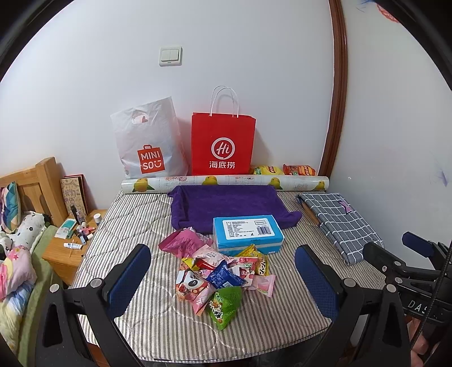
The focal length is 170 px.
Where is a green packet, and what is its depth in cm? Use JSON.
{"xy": [225, 306], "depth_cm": 24.0}
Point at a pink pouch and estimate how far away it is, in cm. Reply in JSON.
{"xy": [184, 241], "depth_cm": 34.8}
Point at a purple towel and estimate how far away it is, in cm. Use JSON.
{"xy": [226, 202], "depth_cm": 58.3}
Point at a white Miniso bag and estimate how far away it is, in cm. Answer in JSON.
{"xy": [150, 144], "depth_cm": 52.5}
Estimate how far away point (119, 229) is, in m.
0.426
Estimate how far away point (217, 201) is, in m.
0.579
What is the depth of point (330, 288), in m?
0.062
